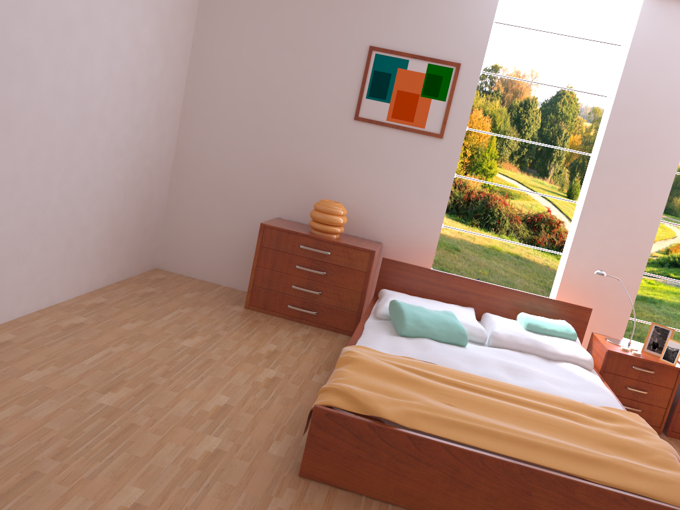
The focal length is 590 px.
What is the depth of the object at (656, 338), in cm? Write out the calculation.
Endpoints: (663, 325), (652, 355)
Physical size: about 19.3 cm
Size in pixels = sqrt((663 - 652)^2 + (355 - 325)^2) = 32 px
Depth = focal length * physical size / size in pixels = 590 * 19.3 / 32 = 355.8 cm
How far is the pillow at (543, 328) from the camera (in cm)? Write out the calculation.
Endpoints: (516, 320), (576, 332)
Physical size: about 38.6 cm
Size in pixels = sqrt((576 - 516)^2 + (332 - 320)^2) = 61 px
Depth = focal length * physical size / size in pixels = 590 * 38.6 / 61 = 373.3 cm
